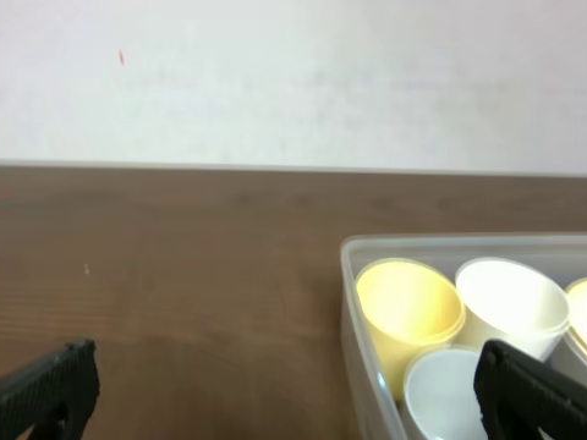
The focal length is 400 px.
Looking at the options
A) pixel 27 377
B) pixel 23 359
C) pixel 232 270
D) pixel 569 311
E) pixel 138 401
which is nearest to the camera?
pixel 27 377

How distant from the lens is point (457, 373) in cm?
24.5

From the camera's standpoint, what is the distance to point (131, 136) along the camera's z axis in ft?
1.96

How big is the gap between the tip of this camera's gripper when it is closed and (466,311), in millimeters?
216

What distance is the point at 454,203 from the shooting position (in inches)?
22.52

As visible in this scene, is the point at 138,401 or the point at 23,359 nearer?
the point at 138,401

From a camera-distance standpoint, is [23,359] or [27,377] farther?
[23,359]

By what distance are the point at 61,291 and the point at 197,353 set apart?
6.52 inches

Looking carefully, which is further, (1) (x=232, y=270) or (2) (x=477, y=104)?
(2) (x=477, y=104)

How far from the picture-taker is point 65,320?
0.36 meters

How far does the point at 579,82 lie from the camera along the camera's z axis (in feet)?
1.91

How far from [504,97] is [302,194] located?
1.080 feet

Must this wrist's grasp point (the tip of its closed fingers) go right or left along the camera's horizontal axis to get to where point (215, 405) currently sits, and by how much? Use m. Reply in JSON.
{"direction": "left", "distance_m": 0.055}

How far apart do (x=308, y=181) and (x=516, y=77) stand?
331 mm

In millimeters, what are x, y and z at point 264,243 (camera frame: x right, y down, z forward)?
(-35, 28, 472)

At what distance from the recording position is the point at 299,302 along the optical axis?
0.39 meters

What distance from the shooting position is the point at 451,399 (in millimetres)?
255

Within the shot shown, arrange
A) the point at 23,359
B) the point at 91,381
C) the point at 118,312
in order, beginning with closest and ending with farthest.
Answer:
the point at 91,381
the point at 23,359
the point at 118,312

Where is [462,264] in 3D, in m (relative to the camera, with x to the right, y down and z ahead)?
(0.138, 0.037, 0.329)

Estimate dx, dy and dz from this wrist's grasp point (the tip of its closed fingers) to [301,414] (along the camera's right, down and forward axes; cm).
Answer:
(0.9, 11.1, 20.0)

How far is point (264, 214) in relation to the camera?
0.53 meters

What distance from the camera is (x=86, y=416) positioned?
9.2 centimetres

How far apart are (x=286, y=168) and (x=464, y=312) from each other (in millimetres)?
415

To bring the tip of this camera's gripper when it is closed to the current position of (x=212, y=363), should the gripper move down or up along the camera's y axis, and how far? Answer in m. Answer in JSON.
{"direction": "down", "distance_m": 0.086}

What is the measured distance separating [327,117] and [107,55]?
32.0cm

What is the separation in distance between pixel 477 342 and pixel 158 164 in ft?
1.70

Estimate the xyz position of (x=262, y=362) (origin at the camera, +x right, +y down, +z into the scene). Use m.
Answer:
(-0.026, 0.119, 0.332)
